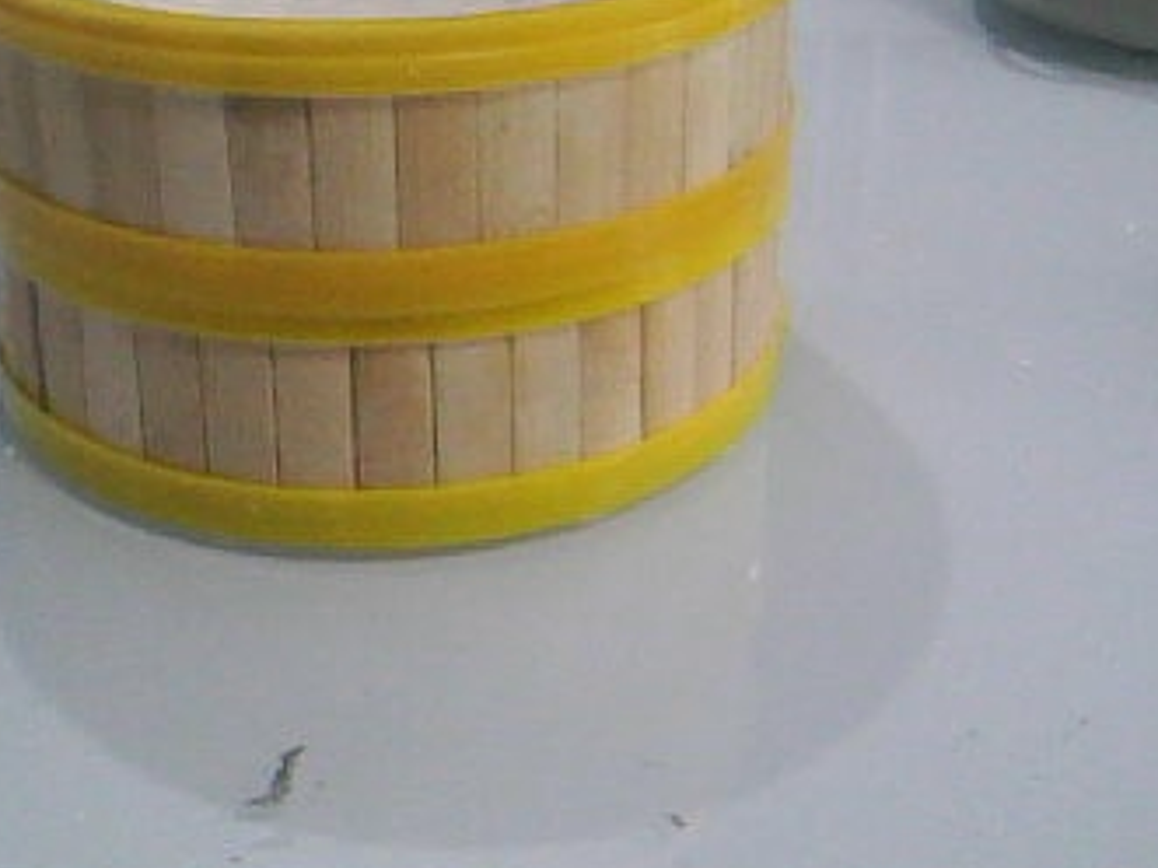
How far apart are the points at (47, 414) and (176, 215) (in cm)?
8.2
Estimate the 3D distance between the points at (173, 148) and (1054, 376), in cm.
26.0
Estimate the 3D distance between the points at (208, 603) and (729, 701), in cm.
11.8
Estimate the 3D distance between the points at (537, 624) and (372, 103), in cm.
12.2
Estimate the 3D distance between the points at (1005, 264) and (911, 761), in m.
0.242
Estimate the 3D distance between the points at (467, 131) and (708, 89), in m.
0.063
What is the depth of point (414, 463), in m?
0.392
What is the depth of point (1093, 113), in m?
0.675
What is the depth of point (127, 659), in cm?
37.0
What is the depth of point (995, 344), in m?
0.500
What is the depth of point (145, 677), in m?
0.366
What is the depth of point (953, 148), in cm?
63.8
